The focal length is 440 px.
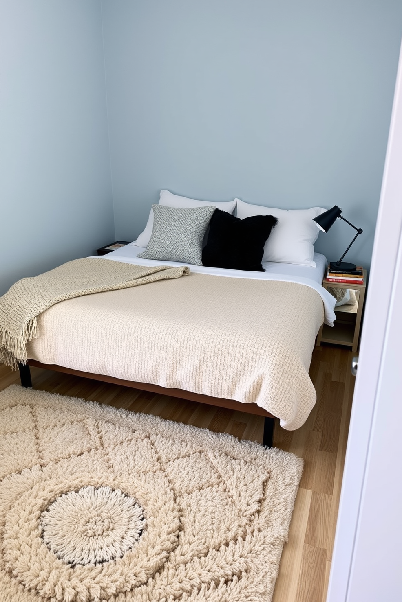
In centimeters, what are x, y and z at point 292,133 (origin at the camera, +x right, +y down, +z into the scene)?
(66, -122, 324)

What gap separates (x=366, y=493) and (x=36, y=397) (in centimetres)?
202

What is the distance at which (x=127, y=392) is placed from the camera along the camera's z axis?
2532 millimetres

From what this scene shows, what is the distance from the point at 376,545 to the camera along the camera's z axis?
851 mm

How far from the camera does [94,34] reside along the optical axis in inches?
133

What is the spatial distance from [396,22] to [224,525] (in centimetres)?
309

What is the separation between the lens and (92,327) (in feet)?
6.97

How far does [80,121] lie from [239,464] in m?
2.75

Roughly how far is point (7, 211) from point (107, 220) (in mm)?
1114

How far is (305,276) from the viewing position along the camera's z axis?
9.26 feet

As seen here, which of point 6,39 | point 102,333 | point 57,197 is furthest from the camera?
point 57,197

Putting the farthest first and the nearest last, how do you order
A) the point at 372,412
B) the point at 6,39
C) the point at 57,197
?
the point at 57,197
the point at 6,39
the point at 372,412

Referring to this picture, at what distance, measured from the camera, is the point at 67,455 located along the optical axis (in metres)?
1.99

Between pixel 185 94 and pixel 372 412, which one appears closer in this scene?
pixel 372 412

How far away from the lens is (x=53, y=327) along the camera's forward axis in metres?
2.20

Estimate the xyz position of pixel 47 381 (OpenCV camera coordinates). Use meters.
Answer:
(-0.92, 0.48, 2.65)

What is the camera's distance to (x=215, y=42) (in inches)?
127

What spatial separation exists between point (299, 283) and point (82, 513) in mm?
1683

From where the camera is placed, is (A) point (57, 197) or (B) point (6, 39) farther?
(A) point (57, 197)

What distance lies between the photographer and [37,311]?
2.18m

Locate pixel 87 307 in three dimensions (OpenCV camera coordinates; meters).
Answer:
(-0.56, 0.03, 2.20)

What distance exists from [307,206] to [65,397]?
219 cm

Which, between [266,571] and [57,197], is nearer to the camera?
[266,571]
